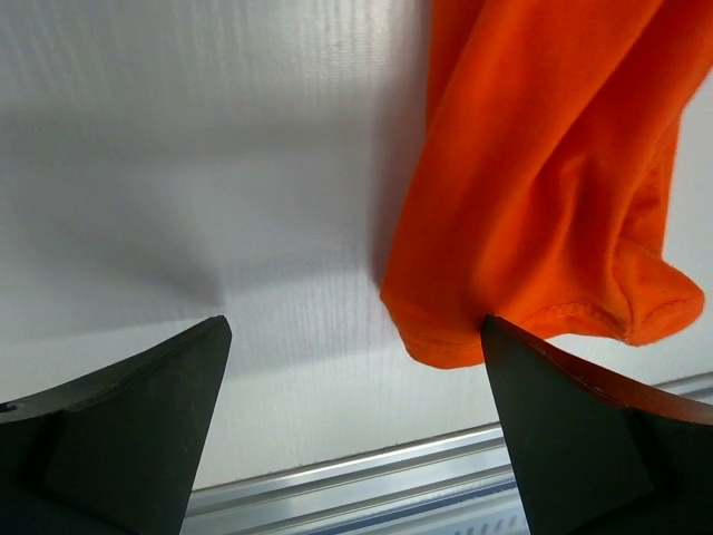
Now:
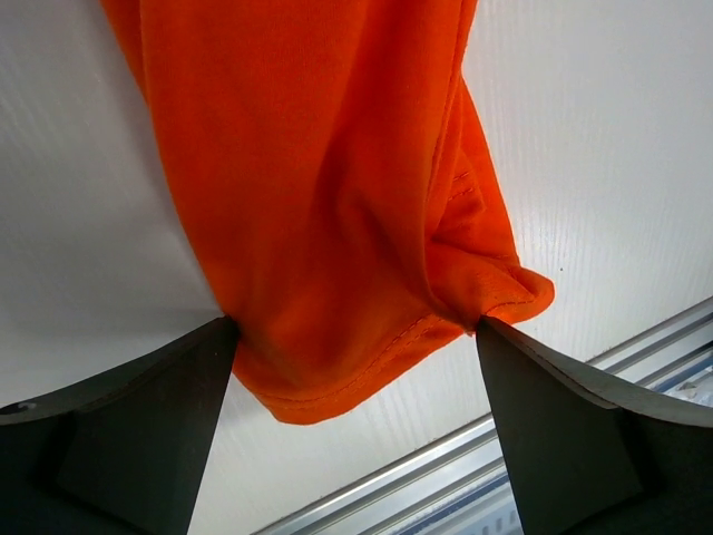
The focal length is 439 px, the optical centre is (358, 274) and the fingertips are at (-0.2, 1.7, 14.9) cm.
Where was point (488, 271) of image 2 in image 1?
[657, 263]
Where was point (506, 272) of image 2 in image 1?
[672, 267]
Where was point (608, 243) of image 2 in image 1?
out of view
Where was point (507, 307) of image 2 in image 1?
[673, 303]
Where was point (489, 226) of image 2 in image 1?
[649, 225]
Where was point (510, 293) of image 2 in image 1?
[679, 289]
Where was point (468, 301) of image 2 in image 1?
[639, 284]
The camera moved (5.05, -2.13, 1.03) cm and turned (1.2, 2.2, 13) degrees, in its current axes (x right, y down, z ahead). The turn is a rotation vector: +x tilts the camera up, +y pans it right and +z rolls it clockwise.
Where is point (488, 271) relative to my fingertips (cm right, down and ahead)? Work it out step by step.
Same point in image 1: (657, 263)
Lens distortion: small
Corrected for the turn = (657, 263) rotated by (-1.2, -2.2, -13) degrees = (624, 209)
Parallax in x = 624 − 488 = 136 px
Pixels from centre = 624 − 358 = 266 px
Depth = (focal length × move right − pixels from centre × move ahead) / parallax = (439 × 5.05 − 266 × 1.03) / 136 = (2216.95 − 273.98) / 136 = 1942.97 / 136 = 14.3 cm
Right of the camera = (x − centre x) × depth / focal length = (488 − 358) × 14.3 / 439 = 4.2 cm
Down from the camera = (y − centre y) × depth / focal length = (271 − 274) × 14.3 / 439 = -0.1 cm
From the fingertips = (right, down, depth) − fingertips = (4.2, -0.1, 14.3) − (-0.2, 1.7, 14.9) = (4.4, -1.8, -0.6) cm
Between the fingers? maybe
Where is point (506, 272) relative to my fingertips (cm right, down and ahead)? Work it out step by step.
Same point in image 1: (672, 267)
Lens distortion: small
Corrected for the turn = (672, 267) rotated by (-1.2, -2.2, -13) degrees = (639, 210)
Parallax in x = 639 − 506 = 133 px
Pixels from centre = 639 − 358 = 281 px
Depth = (focal length × move right − pixels from centre × move ahead) / parallax = (439 × 5.05 − 281 × 1.03) / 133 = (2216.95 − 289.43) / 133 = 1927.52 / 133 = 14.5 cm
Right of the camera = (x − centre x) × depth / focal length = (506 − 358) × 14.5 / 439 = 4.9 cm
Down from the camera = (y − centre y) × depth / focal length = (272 − 274) × 14.5 / 439 = -0.1 cm
From the fingertips = (right, down, depth) − fingertips = (4.9, -0.1, 14.5) − (-0.2, 1.7, 14.9) = (5.1, -1.8, -0.4) cm
Between the fingers? no
